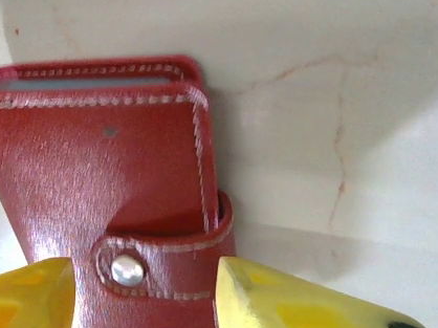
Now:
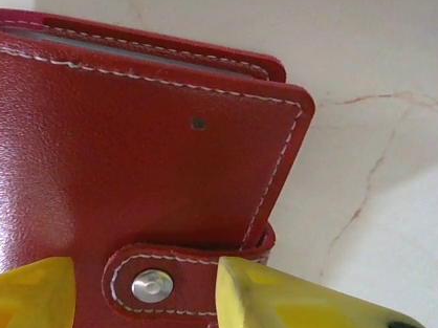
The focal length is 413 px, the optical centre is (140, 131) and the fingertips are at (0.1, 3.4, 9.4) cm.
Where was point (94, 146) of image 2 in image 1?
[48, 162]
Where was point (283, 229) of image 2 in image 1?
[273, 212]
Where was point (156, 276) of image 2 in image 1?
[126, 261]
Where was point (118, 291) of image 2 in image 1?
[105, 277]
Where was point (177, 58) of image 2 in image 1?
[107, 75]
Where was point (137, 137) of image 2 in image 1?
[73, 151]
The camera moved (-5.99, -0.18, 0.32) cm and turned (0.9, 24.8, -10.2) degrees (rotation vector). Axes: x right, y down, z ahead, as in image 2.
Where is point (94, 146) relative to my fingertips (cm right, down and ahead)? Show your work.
Match in image 1: (48, 162)
Lens distortion: small
With the camera's turn undone = (48, 162) rotated by (-0.9, -24.8, 10.2) degrees = (-181, 137)
Parallax in x = -181 - 94 = -275 px
Pixels from centre = -181 - 140 = -321 px
Depth = (focal length * move right - pixels from centre * move ahead) / parallax = (413 * (-5.99) - (-321) * 0.32) / (-275) = (-2473.87 - (-102.72)) / (-275) = -2371.15 / (-275) = 8.6 cm
Right of the camera = (x - centre x) * depth / focal length = (94 - 140) * 8.6 / 413 = -1.0 cm
Down from the camera = (y - centre y) * depth / focal length = (146 - 131) * 8.6 / 413 = 0.3 cm
Offset = (right, down, depth) - fingertips = (-1.0, 0.3, 8.6) - (0.1, 3.4, 9.4) = (-1.1, -3.1, -0.8) cm
Between the fingers? no
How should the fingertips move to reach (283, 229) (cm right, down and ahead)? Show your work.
Match in image 1: (273, 212)
Lens distortion: small
With the camera's turn undone = (273, 212) rotated by (-0.9, -24.8, 10.2) degrees = (74, 222)
Parallax in x = 74 - 283 = -209 px
Pixels from centre = 74 - 140 = -66 px
Depth = (focal length * move right - pixels from centre * move ahead) / parallax = (413 * (-5.99) - (-66) * 0.32) / (-209) = (-2473.87 - (-21.12)) / (-209) = -2452.75 / (-209) = 11.7 cm
Right of the camera = (x - centre x) * depth / focal length = (283 - 140) * 11.7 / 413 = 4.1 cm
Down from the camera = (y - centre y) * depth / focal length = (229 - 131) * 11.7 / 413 = 2.8 cm
Offset = (right, down, depth) - fingertips = (4.1, 2.8, 11.7) - (0.1, 3.4, 9.4) = (4.0, -0.6, 2.3) cm
Between the fingers? no
